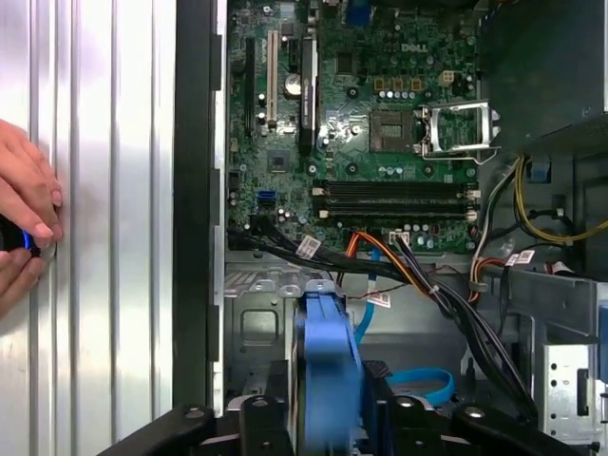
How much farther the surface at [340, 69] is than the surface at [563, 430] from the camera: 5.6 in.
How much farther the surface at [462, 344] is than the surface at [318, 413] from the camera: 10.1 in.
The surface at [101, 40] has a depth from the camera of 14.9 in.
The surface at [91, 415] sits 14.7 in from the camera.
